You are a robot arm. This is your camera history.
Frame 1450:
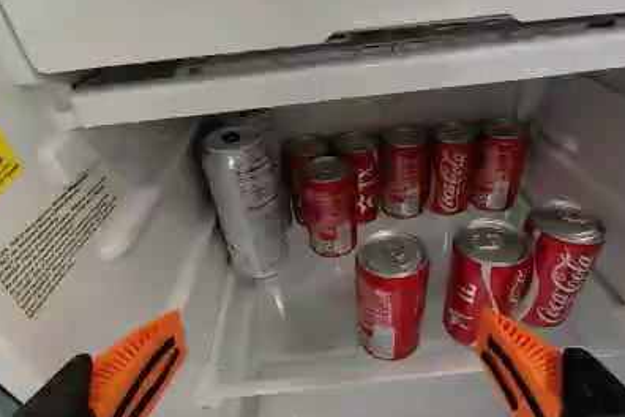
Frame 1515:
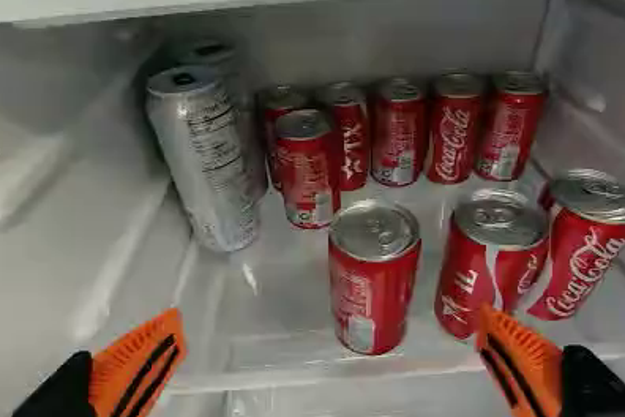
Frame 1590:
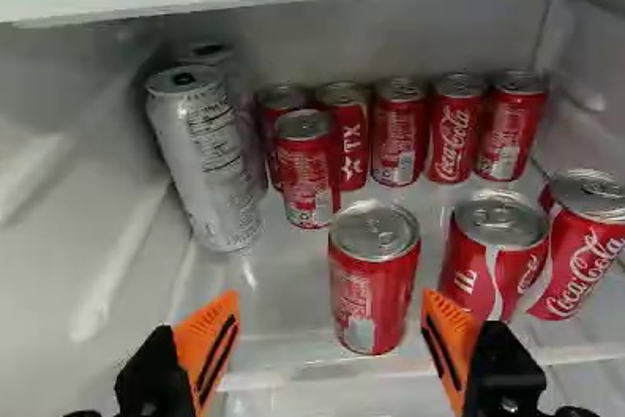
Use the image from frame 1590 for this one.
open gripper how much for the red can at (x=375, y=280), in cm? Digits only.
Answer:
5.2
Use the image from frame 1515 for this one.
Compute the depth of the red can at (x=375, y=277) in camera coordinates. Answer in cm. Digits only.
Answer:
21.6
